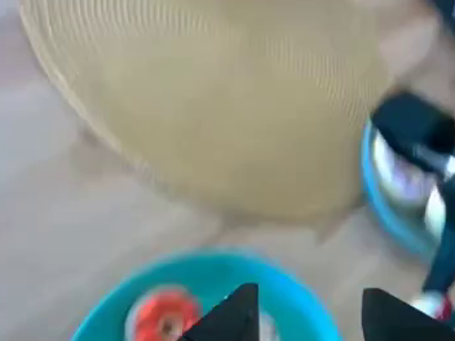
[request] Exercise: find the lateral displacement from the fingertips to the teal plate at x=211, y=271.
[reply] Close to 2.2 in left.
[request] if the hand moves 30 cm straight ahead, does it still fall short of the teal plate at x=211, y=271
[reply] No.
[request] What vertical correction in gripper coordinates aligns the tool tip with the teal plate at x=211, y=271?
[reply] Go 2.7 in down.
